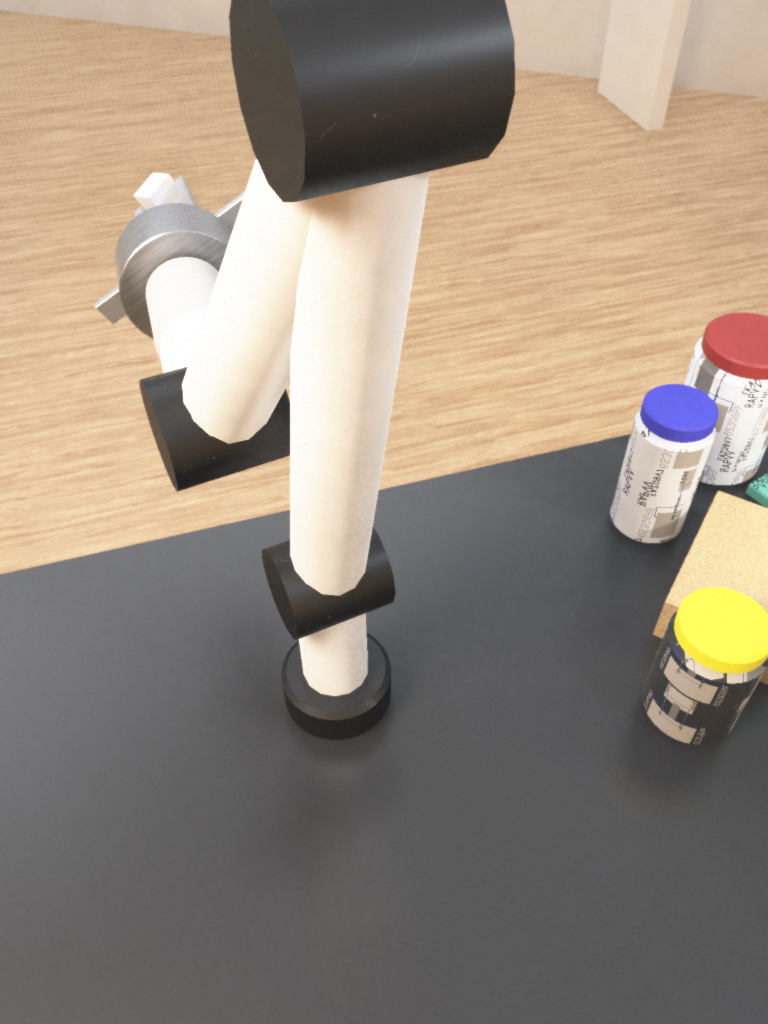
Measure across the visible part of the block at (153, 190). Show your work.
True size: about 3.1 cm
Endpoints: (134, 194), (175, 186)
Size in the image = sqrt((175 - 134)^2 + (194 - 186)^2) = 42 px
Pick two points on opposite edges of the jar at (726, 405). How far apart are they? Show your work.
True size: about 14.7 cm
Endpoints: (726, 314), (726, 484)
Size in the image = 484 - 314 = 170 px
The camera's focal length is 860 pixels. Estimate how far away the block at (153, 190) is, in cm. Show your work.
Depth = focal length * true size / size in the image = 860 * 3.1 / 42 = 63.5 cm
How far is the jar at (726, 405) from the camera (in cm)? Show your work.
Depth = focal length * true size / size in the image = 860 * 14.7 / 170 = 74.4 cm
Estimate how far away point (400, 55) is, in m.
0.223
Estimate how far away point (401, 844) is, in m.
0.547
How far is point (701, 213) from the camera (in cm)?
254.8
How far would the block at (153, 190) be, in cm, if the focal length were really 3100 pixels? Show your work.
Depth = focal length * true size / size in the image = 3100 * 3.1 / 42 = 228.8 cm
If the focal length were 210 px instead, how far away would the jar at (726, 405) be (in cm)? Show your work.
Depth = focal length * true size / size in the image = 210 * 14.7 / 170 = 18.2 cm
